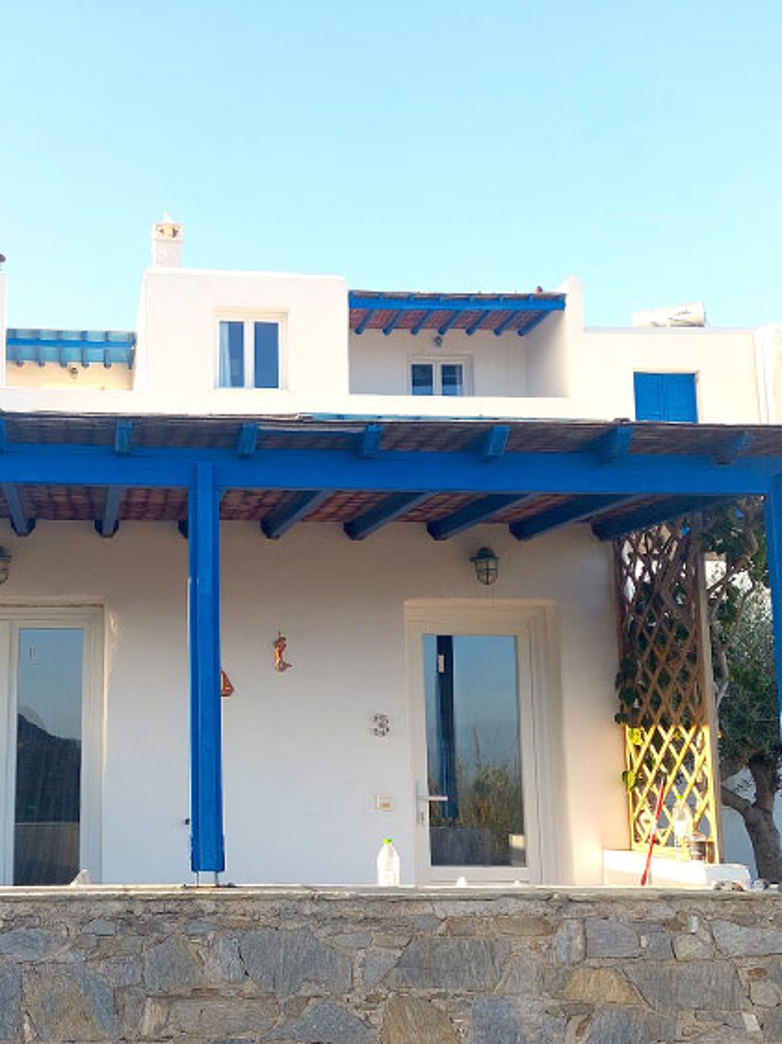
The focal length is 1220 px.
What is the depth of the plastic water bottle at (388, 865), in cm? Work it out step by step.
Endpoints: (388, 837), (388, 887)
Real span ≈ 25.7 cm
Span in the image = 887 - 837 = 50 px
Distance from the camera = focal length * real span / span in the image = 1220 * 25.7 / 50 = 627.1 cm
